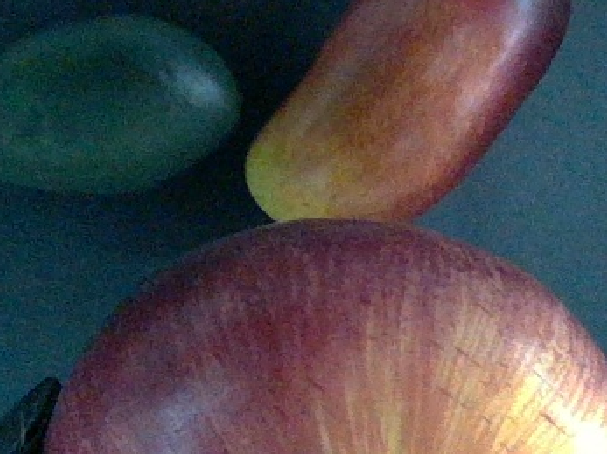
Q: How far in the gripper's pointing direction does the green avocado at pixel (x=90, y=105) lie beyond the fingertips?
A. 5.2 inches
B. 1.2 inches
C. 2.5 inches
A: A
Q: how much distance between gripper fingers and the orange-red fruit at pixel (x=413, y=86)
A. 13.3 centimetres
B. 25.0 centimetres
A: A
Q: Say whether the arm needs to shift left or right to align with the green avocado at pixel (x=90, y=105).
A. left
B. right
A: A
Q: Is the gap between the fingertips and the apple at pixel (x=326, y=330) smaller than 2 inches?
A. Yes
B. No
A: A
